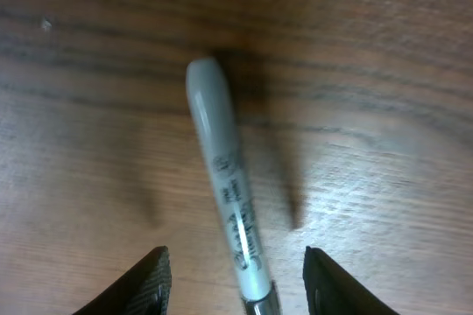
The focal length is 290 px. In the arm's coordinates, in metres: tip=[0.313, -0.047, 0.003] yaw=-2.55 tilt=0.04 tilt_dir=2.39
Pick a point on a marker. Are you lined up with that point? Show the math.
Marker: pixel (228, 192)
Where the gripper would land: (237, 254)
Gap right in the picture ≈ -0.002 m
Gap up in the picture ≈ 0.026 m
Picture right, in the arm's axes = (cos(yaw), sin(yaw)) = (cos(-2.55), sin(-2.55)) = (-0.830, -0.558)
Picture up, in the arm's axes = (-sin(yaw), cos(yaw)) = (0.558, -0.830)
Move = gap right · picture right + gap up · picture up = -0.002 · (-0.830, -0.558) + 0.026 · (0.558, -0.830) = (0.016, -0.020) m
New position = tip + move = (0.313, -0.047) + (0.016, -0.020) = (0.329, -0.067) m
Length of the move = √(0.016² + (-0.020)²) = 0.026 m
Lined up (within 0.02 m)? 0.026 ≥ 0.02, so no
